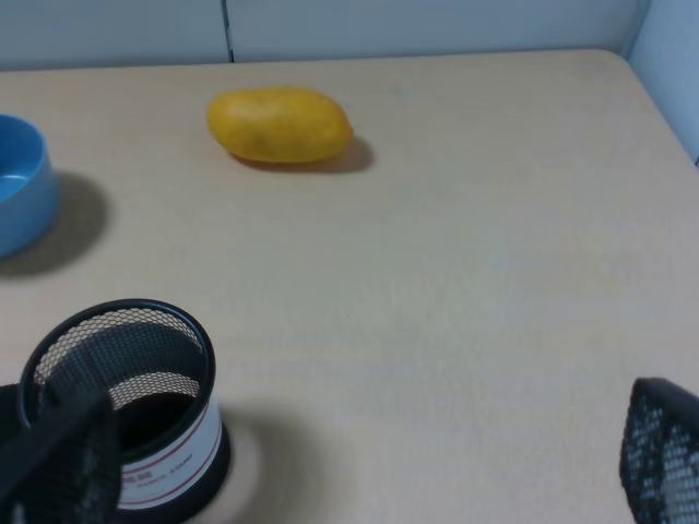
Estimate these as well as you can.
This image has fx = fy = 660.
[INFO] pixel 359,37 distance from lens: 691 mm
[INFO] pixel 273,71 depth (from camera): 681 mm
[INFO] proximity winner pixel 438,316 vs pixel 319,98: pixel 438,316
